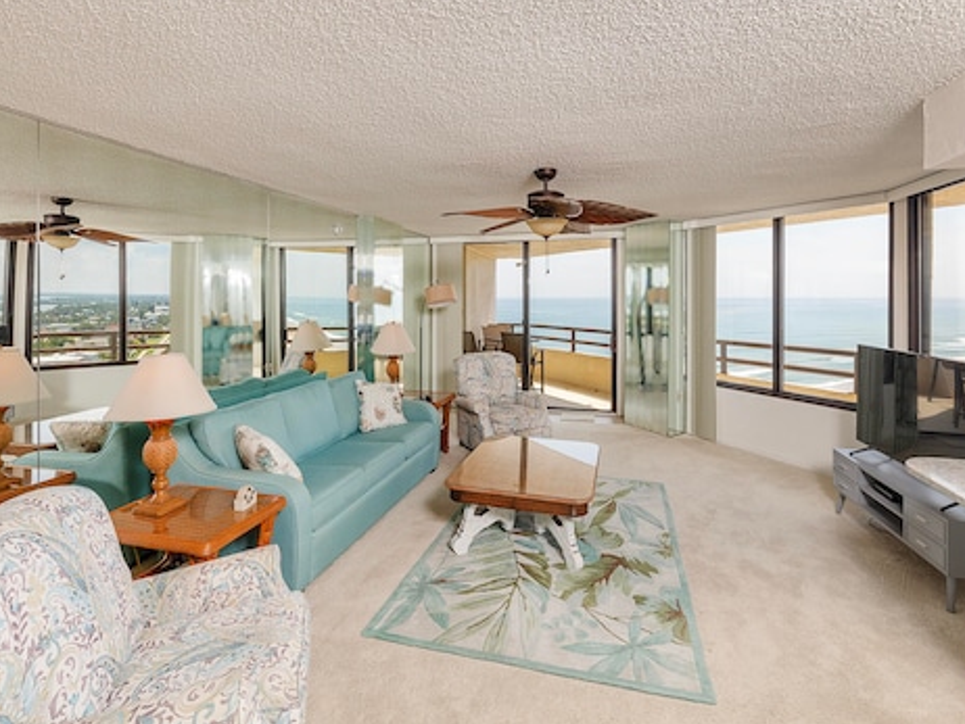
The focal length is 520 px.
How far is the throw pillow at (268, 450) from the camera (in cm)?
281.8
